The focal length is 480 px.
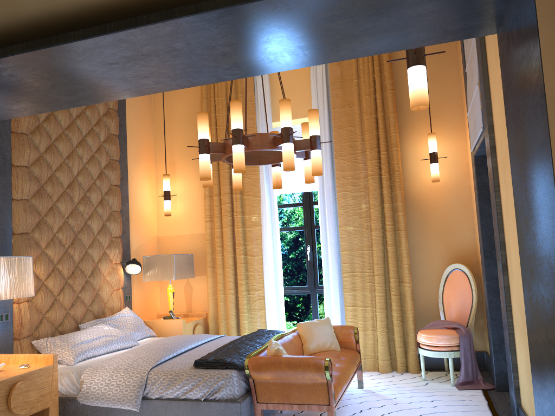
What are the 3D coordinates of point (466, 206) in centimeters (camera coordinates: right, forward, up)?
(207, 527, 13)

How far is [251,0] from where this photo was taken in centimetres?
151

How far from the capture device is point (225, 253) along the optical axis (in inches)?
229

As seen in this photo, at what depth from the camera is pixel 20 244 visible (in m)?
4.08

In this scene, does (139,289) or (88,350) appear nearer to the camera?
(88,350)

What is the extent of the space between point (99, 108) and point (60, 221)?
4.72ft

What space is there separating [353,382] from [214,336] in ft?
4.87

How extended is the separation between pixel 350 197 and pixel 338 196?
0.14 m

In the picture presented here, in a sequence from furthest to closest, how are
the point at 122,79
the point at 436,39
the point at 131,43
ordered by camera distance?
the point at 122,79 → the point at 436,39 → the point at 131,43

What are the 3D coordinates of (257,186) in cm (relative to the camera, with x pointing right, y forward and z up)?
(-24, 583, 39)

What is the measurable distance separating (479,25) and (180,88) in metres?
1.27

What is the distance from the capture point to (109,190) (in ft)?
17.5

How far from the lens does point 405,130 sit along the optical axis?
551cm

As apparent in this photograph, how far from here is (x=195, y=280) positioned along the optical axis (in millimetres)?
6154

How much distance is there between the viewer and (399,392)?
14.6 ft

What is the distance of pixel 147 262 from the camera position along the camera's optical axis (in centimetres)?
559

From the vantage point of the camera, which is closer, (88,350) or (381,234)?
(88,350)

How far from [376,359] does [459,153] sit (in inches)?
96.7

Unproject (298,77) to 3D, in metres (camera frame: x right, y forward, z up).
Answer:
(0.26, 5.93, 1.73)

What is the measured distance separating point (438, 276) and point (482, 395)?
4.68ft

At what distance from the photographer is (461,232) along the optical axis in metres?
5.27

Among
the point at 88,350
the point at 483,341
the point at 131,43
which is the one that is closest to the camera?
the point at 131,43

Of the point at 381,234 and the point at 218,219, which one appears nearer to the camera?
the point at 381,234
